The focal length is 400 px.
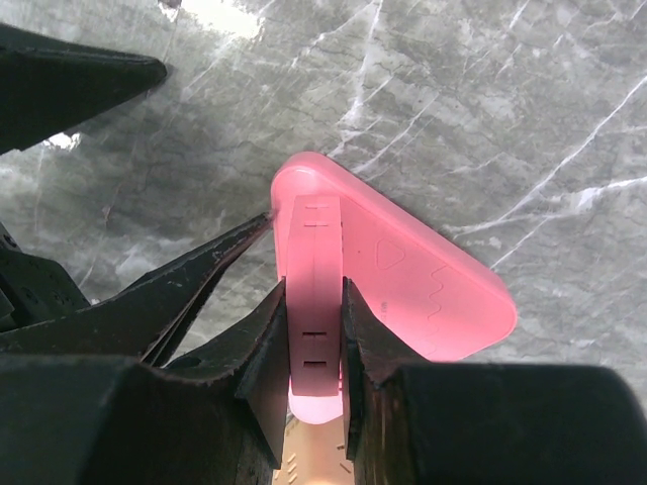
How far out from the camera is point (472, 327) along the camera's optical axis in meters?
0.19

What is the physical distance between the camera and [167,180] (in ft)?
0.66

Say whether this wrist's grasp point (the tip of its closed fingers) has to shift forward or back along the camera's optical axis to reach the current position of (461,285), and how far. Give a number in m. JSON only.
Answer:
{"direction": "forward", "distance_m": 0.035}

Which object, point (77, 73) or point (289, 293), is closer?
point (289, 293)

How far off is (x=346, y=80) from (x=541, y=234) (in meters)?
0.14

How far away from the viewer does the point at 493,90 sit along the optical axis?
0.646ft

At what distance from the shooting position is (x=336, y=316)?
4.13 inches

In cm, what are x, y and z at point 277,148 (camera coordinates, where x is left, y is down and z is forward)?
(2.7, -4.6, 19.9)

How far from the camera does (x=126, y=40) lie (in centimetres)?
17.6

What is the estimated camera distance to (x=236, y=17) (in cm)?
17.6

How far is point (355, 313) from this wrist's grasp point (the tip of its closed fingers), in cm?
4.6

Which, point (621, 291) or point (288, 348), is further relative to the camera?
point (621, 291)

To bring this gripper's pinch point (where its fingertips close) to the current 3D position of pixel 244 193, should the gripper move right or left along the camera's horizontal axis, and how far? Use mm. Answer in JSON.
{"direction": "left", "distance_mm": 40}

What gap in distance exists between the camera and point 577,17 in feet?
0.61

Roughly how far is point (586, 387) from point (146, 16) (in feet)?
0.68

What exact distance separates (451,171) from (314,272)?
0.419ft

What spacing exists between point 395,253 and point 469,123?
0.08m

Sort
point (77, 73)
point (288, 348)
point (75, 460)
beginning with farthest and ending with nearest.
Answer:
point (77, 73)
point (288, 348)
point (75, 460)

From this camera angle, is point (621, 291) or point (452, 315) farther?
point (621, 291)

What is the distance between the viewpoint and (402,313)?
0.19m

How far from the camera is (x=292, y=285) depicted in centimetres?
11.4

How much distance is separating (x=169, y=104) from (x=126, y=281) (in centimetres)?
10.0

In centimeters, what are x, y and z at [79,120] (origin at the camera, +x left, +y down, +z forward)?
(10.8, -5.1, 16.9)

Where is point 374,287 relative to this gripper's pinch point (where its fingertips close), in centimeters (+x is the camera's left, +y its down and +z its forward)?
(-2.6, 0.4, 3.8)

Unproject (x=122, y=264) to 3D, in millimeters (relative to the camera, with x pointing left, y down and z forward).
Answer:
(114, 13, 216)

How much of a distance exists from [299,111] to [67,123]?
101 mm

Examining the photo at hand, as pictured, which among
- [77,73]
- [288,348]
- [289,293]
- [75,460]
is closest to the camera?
[75,460]
